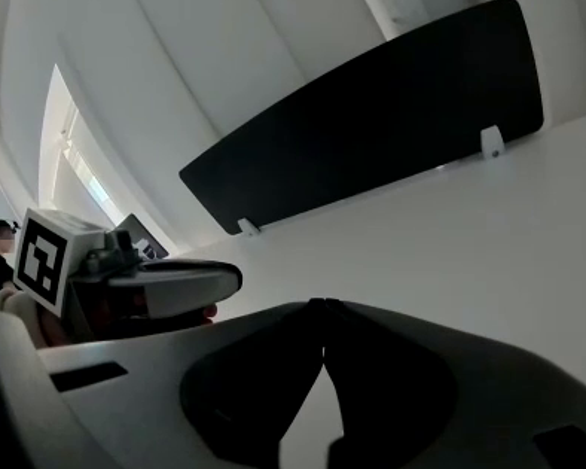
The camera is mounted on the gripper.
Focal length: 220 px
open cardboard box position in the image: Not in the image
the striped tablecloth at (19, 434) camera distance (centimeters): Striped tablecloth not visible
